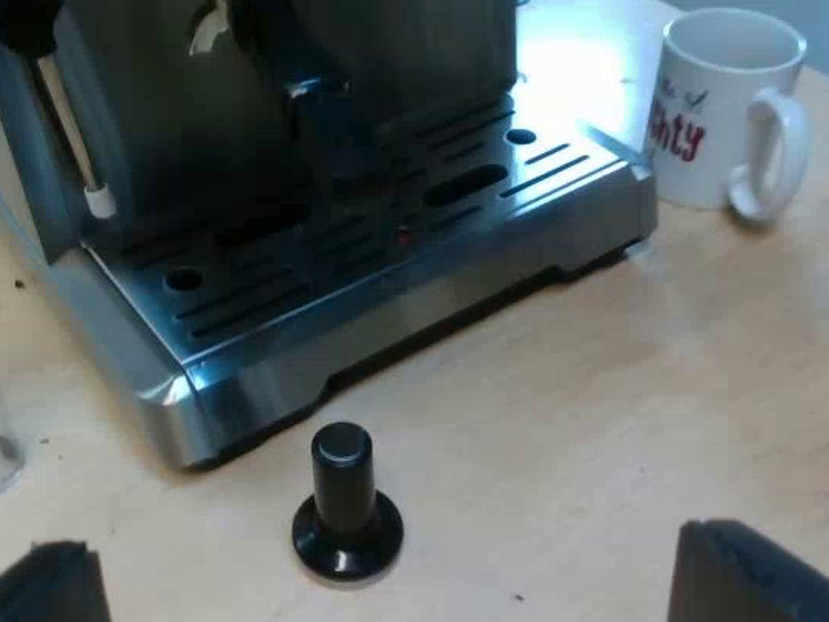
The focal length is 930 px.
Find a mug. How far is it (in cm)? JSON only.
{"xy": [722, 108], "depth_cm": 53.4}
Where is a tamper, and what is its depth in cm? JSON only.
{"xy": [344, 499], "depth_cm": 37.6}
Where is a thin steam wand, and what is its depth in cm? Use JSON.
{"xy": [69, 131], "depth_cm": 42.7}
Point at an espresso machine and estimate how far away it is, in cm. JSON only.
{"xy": [246, 92], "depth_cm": 48.0}
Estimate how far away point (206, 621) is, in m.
0.390
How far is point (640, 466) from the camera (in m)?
0.444
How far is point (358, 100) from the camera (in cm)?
53.1
